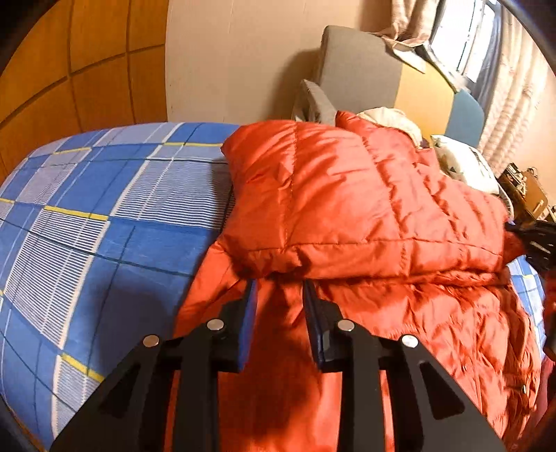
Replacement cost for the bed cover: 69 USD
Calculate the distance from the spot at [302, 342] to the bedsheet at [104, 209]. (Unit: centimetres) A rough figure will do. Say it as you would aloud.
Twenty-six centimetres.
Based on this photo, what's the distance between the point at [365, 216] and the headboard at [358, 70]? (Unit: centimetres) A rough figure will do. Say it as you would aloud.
Ninety-six centimetres.
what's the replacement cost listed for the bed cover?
69 USD
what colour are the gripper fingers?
They're black or very dark grey.
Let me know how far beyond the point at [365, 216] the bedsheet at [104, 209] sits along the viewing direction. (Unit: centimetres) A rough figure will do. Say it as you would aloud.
Five centimetres.
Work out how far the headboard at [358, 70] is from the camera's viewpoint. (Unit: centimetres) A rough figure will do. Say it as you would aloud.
Seventy-one centimetres.
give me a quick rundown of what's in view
A bed with a blue plaid sheet has a bunched, folded red cover lying across it. Two dark gripper fingers reach in from the bottom of the frame. Behind the bed are a pale wall, brown wooden panelling on the left and patterned curtains by a window at the top right.
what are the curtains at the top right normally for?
They're used to cover a window for privacy and to block light.
